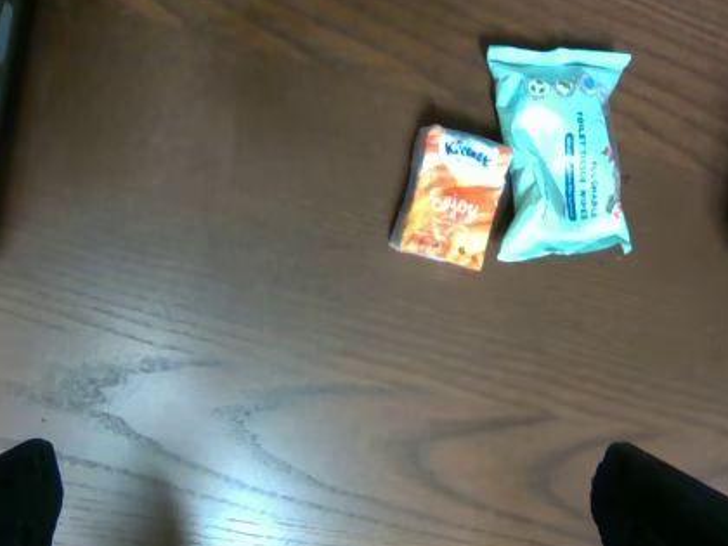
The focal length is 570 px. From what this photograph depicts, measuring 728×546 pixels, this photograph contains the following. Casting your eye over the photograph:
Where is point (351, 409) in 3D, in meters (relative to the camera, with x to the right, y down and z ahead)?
(-0.009, 0.085, 0.351)

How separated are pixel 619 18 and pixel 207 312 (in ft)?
1.022

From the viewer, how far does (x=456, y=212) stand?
12.51 inches

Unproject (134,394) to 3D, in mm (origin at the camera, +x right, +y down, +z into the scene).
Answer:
(-135, 71, 320)

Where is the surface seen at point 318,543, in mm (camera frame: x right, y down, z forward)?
(-30, 173, 357)

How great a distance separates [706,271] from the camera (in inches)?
15.68

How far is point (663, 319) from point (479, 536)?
0.192 meters

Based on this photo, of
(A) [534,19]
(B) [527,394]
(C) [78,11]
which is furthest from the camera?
(B) [527,394]

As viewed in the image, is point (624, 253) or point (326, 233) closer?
point (326, 233)

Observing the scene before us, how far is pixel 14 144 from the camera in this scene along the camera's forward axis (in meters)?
0.289

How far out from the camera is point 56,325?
1.002ft

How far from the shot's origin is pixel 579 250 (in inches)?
13.26

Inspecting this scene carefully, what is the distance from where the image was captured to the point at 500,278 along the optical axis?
363 mm

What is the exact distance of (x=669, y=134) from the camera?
0.379 metres

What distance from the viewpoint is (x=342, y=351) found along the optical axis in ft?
1.134

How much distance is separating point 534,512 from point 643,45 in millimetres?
313

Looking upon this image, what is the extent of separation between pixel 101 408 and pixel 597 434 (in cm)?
32.2

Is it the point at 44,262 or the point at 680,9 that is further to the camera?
the point at 680,9

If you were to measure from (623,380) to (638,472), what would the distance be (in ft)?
1.106

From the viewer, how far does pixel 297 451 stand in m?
0.347

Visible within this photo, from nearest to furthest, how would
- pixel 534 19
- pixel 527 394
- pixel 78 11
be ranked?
pixel 78 11 < pixel 534 19 < pixel 527 394

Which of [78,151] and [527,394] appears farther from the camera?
[527,394]

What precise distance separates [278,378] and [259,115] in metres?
0.155
